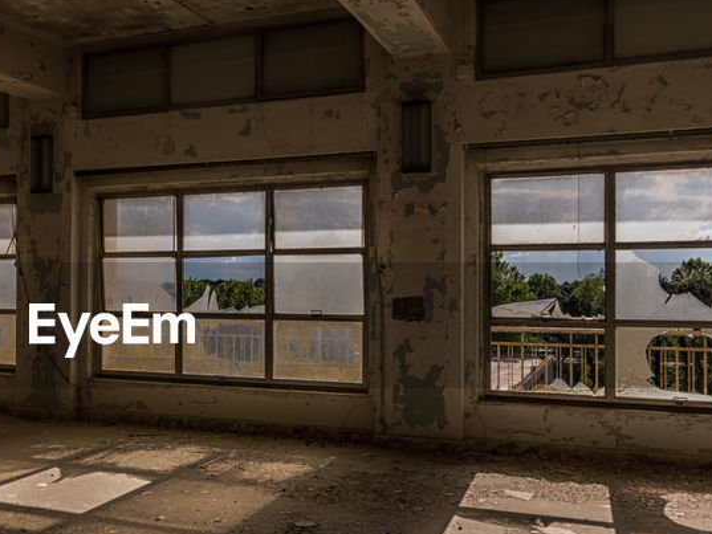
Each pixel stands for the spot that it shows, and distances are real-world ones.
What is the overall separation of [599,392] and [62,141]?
4.54 metres

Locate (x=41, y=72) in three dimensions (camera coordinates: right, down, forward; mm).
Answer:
(-2510, -1543, 6049)

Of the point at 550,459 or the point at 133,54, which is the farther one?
the point at 133,54

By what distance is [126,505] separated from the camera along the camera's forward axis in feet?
12.5

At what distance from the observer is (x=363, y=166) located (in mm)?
5785

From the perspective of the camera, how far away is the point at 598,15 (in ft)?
17.6

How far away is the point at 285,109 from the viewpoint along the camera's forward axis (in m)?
5.85

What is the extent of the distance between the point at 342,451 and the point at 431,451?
0.60 metres

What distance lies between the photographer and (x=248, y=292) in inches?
241

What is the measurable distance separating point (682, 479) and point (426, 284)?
6.34 ft

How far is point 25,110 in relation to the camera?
6457 millimetres

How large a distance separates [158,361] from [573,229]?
3303mm

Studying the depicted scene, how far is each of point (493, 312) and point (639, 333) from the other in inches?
35.8

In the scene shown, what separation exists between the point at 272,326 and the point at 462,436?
64.9 inches

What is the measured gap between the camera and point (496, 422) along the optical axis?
17.7ft

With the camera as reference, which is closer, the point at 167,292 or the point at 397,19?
the point at 397,19

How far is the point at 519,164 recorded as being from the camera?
18.1 ft

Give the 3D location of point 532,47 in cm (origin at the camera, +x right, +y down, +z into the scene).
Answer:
(110, -141, 545)

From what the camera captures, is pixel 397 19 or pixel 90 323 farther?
pixel 90 323

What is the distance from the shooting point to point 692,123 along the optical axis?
16.8 ft

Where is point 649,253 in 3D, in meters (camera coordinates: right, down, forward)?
(1.82, -0.06, 5.35)
